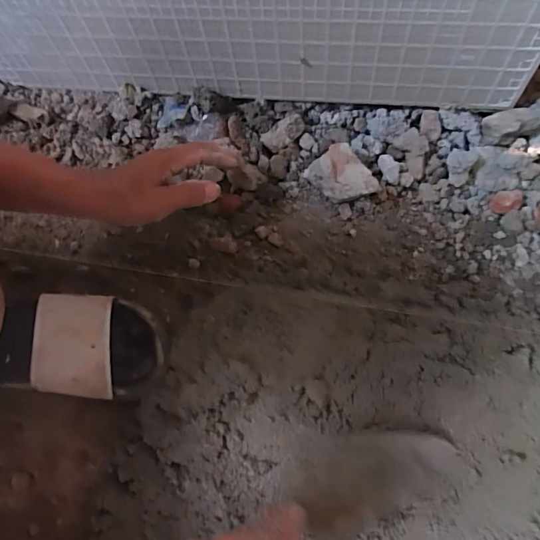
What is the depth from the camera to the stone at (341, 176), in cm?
47.9
